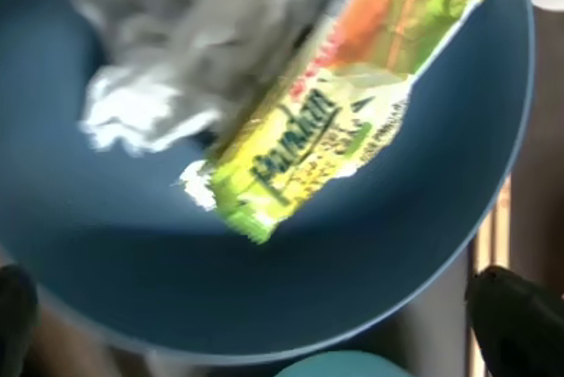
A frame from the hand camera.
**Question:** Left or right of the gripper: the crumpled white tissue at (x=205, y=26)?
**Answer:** Left.

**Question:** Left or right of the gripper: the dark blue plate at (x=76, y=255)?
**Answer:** Left.

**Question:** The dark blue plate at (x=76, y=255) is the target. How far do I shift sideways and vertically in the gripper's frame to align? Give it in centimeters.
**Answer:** Left 6.0 cm, then down 4.0 cm.

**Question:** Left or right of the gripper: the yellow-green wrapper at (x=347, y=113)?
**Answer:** Right.

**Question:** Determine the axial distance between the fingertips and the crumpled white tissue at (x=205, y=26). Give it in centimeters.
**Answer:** 8.5 cm.

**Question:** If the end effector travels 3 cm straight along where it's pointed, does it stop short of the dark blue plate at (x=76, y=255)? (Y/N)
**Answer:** Y.

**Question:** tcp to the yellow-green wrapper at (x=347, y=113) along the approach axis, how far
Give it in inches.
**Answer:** 3.4 in.

